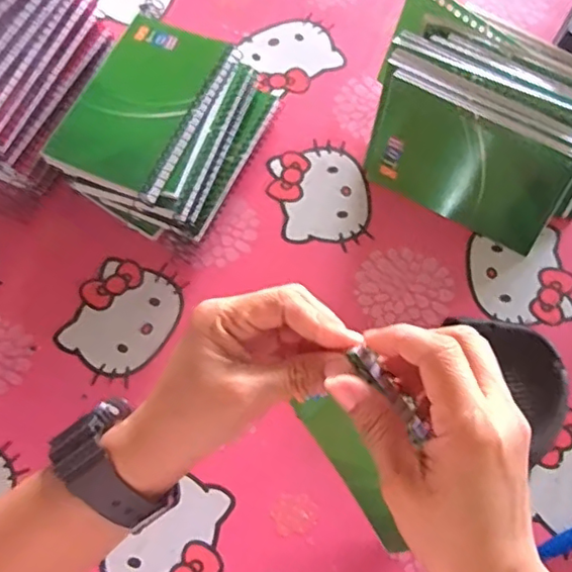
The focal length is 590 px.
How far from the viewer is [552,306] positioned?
39.0 centimetres

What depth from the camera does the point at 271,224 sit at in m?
0.439

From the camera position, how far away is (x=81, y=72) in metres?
0.466

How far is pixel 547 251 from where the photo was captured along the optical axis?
408 mm

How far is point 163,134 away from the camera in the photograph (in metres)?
0.418

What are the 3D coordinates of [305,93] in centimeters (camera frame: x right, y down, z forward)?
(1.8, -15.0, 48.6)

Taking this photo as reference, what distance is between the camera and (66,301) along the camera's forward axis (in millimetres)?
427

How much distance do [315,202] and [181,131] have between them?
0.104 m

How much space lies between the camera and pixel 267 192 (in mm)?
451

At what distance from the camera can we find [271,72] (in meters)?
0.498

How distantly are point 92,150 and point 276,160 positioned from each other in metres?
0.128

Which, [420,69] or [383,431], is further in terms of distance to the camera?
[420,69]

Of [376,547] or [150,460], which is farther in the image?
[376,547]

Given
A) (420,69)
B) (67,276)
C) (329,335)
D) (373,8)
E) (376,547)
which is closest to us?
(329,335)

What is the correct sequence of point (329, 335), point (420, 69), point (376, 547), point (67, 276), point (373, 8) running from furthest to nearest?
point (373, 8) → point (67, 276) → point (420, 69) → point (376, 547) → point (329, 335)

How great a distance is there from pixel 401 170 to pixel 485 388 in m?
0.233

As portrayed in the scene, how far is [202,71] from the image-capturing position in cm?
43.9

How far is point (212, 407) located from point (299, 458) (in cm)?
11.6

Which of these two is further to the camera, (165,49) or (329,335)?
(165,49)

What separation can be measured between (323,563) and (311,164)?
28.5cm

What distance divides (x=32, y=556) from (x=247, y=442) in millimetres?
136

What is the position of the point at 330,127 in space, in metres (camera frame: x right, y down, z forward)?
(0.036, -0.121, 0.471)

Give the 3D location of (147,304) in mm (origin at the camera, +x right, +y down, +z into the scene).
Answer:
(-95, 14, 422)
